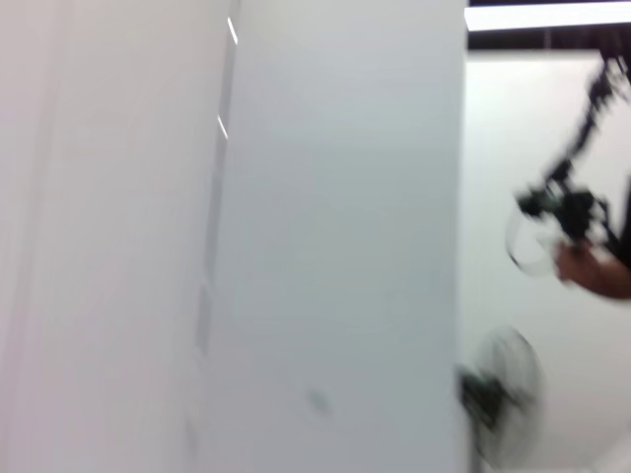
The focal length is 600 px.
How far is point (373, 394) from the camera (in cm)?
87.3
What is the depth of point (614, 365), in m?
2.363
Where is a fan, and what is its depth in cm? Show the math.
Location: (500, 391)
Endpoints: (464, 404), (540, 392)
Span in pixels = √((540 − 464)² + (404 − 392)²) = 77 px
True span ≈ 29.8 cm
Distance = focal length × true span ÷ span in pixels = 600 × 29.8 ÷ 77 = 232.2 cm
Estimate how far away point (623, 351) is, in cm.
236.6
